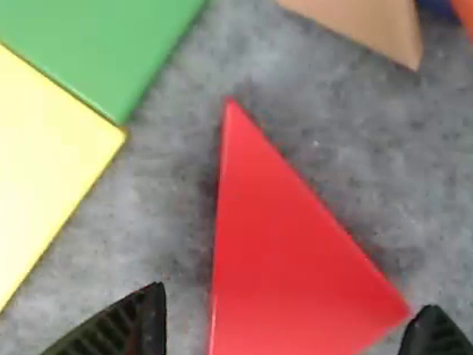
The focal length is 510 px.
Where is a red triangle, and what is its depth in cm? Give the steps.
Location: (300, 302)
Edge pixels: (213, 279), (397, 292)
Apparent size = sqrt((397 - 213)^2 + (292 - 279)^2) = 184 px
True size: about 4.4 cm
Depth = focal length * true size / apparent size = 510 * 4.4 / 184 = 12.2 cm
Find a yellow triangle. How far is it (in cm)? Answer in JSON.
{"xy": [0, 154], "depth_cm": 11.1}
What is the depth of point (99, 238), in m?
0.126
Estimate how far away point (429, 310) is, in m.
0.113
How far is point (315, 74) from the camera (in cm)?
11.6
